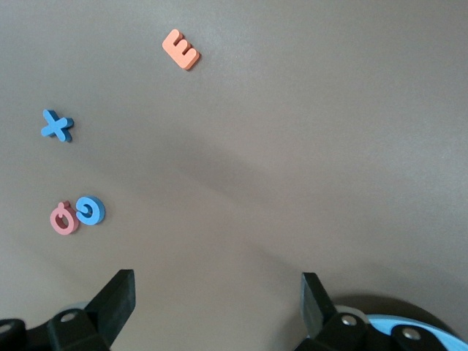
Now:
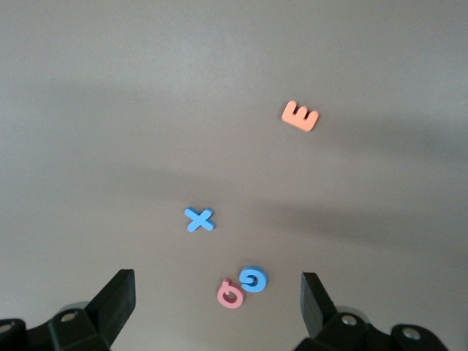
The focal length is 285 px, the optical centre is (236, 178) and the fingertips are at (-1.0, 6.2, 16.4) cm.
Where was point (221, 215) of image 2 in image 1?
[80, 129]
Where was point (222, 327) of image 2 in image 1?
[47, 251]
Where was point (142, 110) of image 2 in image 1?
out of view
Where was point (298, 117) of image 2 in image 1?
[177, 49]
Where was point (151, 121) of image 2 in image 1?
out of view
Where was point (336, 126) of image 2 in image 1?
[212, 74]
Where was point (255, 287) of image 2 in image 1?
[88, 219]
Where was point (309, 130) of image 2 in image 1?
[184, 68]
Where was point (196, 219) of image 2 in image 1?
[52, 124]
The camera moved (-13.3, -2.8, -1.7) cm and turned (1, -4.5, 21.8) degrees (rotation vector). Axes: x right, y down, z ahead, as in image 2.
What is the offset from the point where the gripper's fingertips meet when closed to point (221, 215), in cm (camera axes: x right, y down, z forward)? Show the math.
Same point in image 1: (80, 129)
Lens distortion: small
Without the rotation = (80, 129) rotated by (-1, 4.5, -21.8) degrees = (102, 191)
Parallax in x = 102 − 221 = -119 px
Pixels from centre = 102 − 236 = -134 px
Depth = (focal length × move right − pixels from centre × move ahead) / parallax = (285 × (-13.3) − (-134) × (-1.7)) / (-119) = (-3790.5 − 227.8) / (-119) = -4018.3 / (-119) = 33.8 cm
Right of the camera = (x − centre x) × depth / focal length = (221 − 236) × 33.8 / 285 = -1.8 cm
Down from the camera = (y − centre y) × depth / focal length = (215 − 178) × 33.8 / 285 = 4.4 cm
From the fingertips = (right, down, depth) − fingertips = (-1.8, 4.4, 33.8) − (-1.0, 6.2, 16.4) = (-0.8, -1.8, 17.4) cm
Is that point where the fingertips would close? no
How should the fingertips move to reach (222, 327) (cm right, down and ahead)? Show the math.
Same point in image 1: (47, 251)
Lens distortion: small
Without the rotation = (47, 251) rotated by (-1, 4.5, -21.8) degrees = (115, 312)
Parallax in x = 115 − 222 = -107 px
Pixels from centre = 115 − 236 = -121 px
Depth = (focal length × move right − pixels from centre × move ahead) / parallax = (285 × (-13.3) − (-121) × (-1.7)) / (-107) = (-3790.5 − 205.7) / (-107) = -3996.2 / (-107) = 37.3 cm
Right of the camera ≈ -1.8 cm
Down from the camera ≈ 19.6 cm
From the fingertips = (right, down, depth) − fingertips = (-1.8, 19.6, 37.3) − (-1.0, 6.2, 16.4) = (-0.8, 13.4, 20.9) cm
Is that point where the fingertips would close? no
